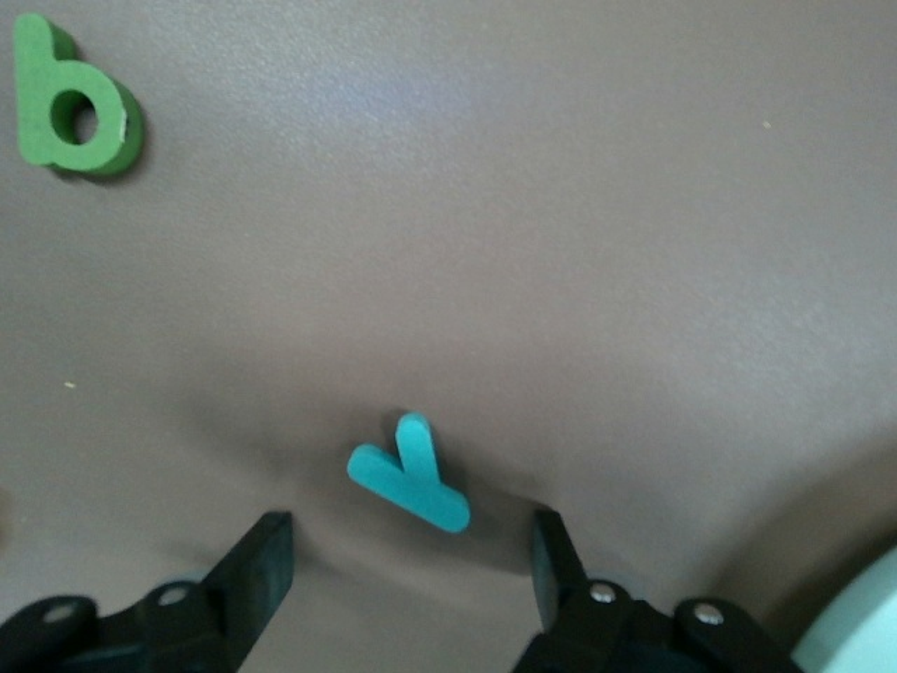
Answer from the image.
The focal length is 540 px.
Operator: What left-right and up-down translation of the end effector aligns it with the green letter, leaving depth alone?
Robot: 3.1 inches left and 4.8 inches up should do it.
